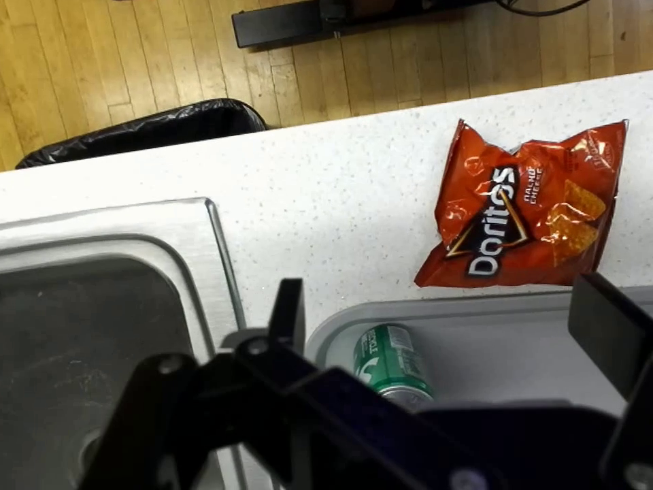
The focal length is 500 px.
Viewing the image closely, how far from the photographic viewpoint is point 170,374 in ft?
0.348

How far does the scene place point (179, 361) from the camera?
0.362ft

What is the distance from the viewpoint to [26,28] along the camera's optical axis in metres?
1.157

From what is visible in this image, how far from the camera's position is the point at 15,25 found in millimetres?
1157

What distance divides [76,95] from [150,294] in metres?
0.968

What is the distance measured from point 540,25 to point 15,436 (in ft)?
3.962

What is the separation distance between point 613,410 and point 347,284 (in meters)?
0.260

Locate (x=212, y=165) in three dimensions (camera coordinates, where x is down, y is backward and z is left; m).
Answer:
(-0.062, -0.392, 0.089)

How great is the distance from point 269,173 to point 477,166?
0.517 feet

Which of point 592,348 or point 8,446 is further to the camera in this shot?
point 8,446

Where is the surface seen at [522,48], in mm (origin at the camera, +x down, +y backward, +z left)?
(-448, -1124, -447)

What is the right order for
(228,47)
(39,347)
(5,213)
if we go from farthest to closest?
1. (228,47)
2. (39,347)
3. (5,213)

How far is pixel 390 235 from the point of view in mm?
400

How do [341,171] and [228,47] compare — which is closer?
[341,171]

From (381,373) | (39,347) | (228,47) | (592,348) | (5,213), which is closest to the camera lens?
(592,348)

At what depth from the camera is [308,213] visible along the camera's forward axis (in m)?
0.398

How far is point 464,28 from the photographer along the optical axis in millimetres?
1118

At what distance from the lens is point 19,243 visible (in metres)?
0.410

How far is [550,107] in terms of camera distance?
374 millimetres

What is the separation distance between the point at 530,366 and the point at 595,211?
5.81 inches

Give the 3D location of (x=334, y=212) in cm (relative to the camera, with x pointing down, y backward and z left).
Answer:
(-2.6, -39.7, -0.6)

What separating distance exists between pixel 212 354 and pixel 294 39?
0.864 metres

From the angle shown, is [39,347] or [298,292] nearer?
[298,292]
